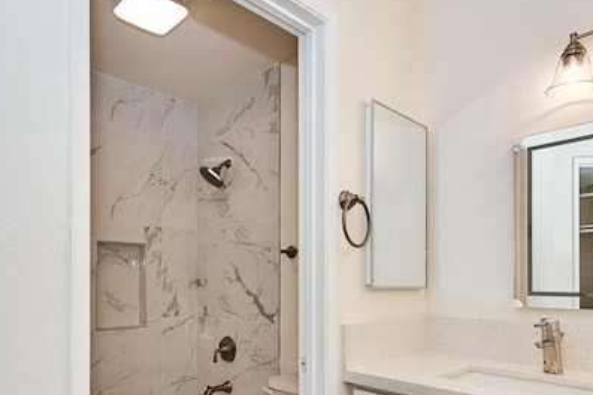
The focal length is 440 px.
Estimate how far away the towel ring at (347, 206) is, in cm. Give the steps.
Edge pixels: (351, 191), (358, 248)
Real size ≈ 20.2 cm
Size in pixels = √((358 - 351)² + (248 - 191)²) = 57 px
Depth = focal length · real size / size in pixels = 440 · 20.2 / 57 = 155.9 cm
